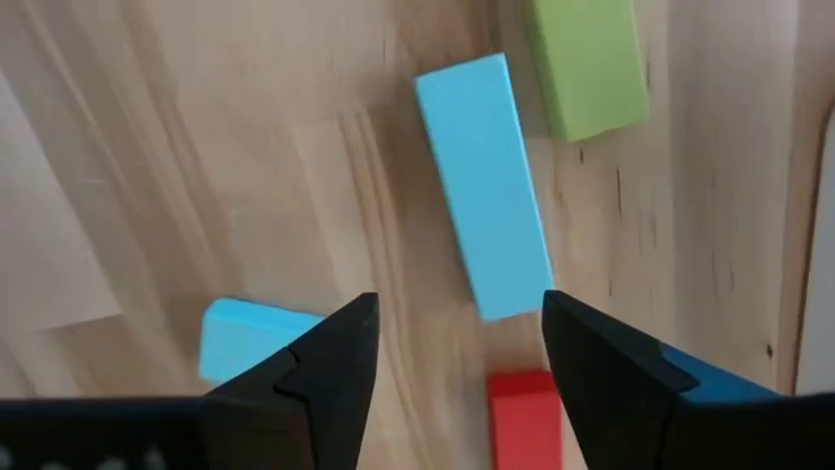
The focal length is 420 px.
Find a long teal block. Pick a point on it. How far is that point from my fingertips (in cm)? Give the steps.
Where the fingertips would meet: pixel (466, 307), depth ≈ 10.9 cm
Long teal block: pixel (483, 186), depth ≈ 14.2 cm
Forward = object depth − fingertip depth = 14.2 − 10.9 = 3.3 cm
Right of the fingertips ≈ 0.9 cm
Down from the fingertips ≈ -3.5 cm
Distance = √(forward² + right² + down²) = √(3.3² + 0.9² + (-3.5)²) = 4.9 cm
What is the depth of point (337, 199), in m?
0.158
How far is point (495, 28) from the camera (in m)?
0.142
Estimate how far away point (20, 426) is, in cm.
3.6
